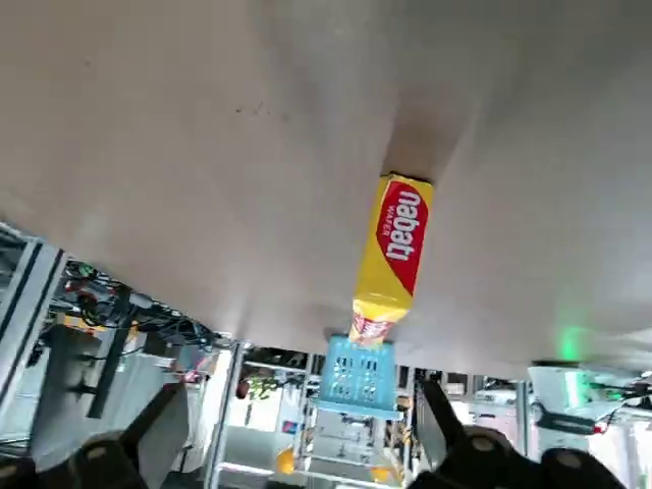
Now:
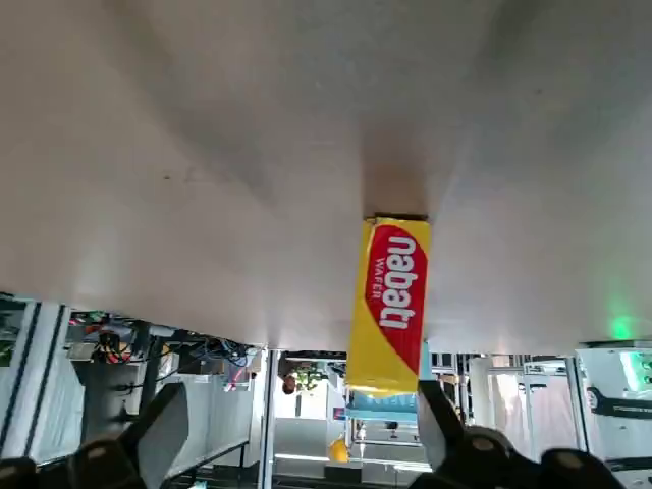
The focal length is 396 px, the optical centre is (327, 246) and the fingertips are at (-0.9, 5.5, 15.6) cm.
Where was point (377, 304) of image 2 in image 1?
[385, 240]
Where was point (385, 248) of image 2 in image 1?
[396, 198]
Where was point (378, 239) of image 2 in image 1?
[392, 191]
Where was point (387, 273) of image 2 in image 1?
[396, 218]
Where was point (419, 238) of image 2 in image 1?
[423, 195]
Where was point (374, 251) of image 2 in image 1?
[387, 199]
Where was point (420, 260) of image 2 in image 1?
[422, 211]
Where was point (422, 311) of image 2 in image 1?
[420, 249]
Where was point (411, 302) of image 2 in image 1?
[412, 241]
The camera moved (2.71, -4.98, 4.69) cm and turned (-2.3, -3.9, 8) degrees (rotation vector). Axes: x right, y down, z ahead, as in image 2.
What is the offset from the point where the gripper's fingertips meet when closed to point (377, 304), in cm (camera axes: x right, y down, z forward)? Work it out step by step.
Match in image 1: (385, 240)
Lens distortion: small
Without the rotation = (385, 240) rotated by (2.3, 3.9, -8) degrees = (410, 214)
Shift in y = 214 − 304 = -90 px
Pixels from centre = 214 − 246 = -32 px
Depth = (focal length × move down − pixels from centre × move ahead) ÷ shift = (396 × (-4.98) − (-32) × 4.69) ÷ (-90) = (-1972.08 − (-150.08)) ÷ (-90) = -1822 ÷ (-90) = 20.2 cm
Right of the camera = (x − centre x) × depth ÷ focal length = (377 − 327) × 20.2 ÷ 396 = 2.6 cm
Down from the camera = (y − centre y) × depth ÷ focal length = (304 − 246) × 20.2 ÷ 396 = 3.0 cm
Offset = (right, down, depth) − fingertips = (2.6, 3.0, 20.2) − (-0.9, 5.5, 15.6) = (3.5, -2.5, 4.6) cm
Would closing now pinch that exact spot? no
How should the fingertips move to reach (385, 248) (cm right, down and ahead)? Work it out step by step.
Match in image 1: (396, 198)
Lens distortion: small
Without the rotation = (396, 198) rotated by (2.3, 3.9, -8) degrees = (416, 170)
Shift in y = 170 − 248 = -78 px
Pixels from centre = 170 − 246 = -76 px
Depth = (focal length × move down − pixels from centre × move ahead) ÷ shift = (396 × (-4.98) − (-76) × 4.69) ÷ (-78) = (-1972.08 − (-356.44)) ÷ (-78) = -1615.64 ÷ (-78) = 20.7 cm
Right of the camera = (x − centre x) × depth ÷ focal length = (385 − 327) × 20.7 ÷ 396 = 3.0 cm
Down from the camera = (y − centre y) × depth ÷ focal length = (248 − 246) × 20.7 ÷ 396 = 0.1 cm
Offset = (right, down, depth) − fingertips = (3.0, 0.1, 20.7) − (-0.9, 5.5, 15.6) = (3.9, -5.4, 5.1) cm
Would closing now pinch that exact spot? no
